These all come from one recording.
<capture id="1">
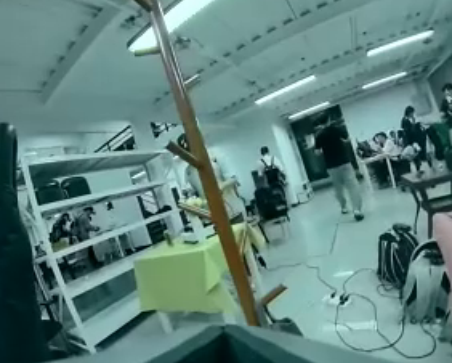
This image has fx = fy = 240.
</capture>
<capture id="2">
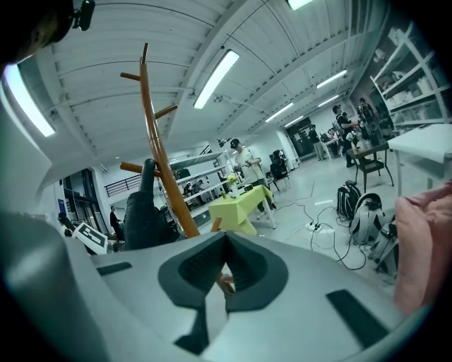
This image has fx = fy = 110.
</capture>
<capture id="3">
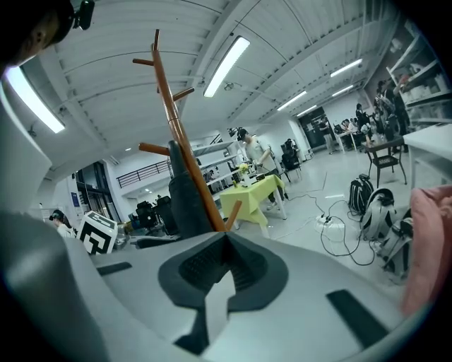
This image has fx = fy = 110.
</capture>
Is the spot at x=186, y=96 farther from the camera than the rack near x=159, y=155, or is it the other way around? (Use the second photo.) the spot at x=186, y=96
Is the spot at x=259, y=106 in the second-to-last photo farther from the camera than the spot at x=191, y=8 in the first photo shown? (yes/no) yes
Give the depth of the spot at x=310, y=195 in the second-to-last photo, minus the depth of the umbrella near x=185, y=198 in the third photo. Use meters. 1.67 m
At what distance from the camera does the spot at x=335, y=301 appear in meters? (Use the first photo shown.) about 1.54 m
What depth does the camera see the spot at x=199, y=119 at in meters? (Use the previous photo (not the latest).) about 2.62 m
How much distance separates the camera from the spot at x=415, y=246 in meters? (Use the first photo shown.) about 1.37 m
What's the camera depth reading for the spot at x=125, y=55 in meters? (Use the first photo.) about 2.48 m
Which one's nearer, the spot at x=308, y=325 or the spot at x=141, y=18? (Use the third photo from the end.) the spot at x=308, y=325
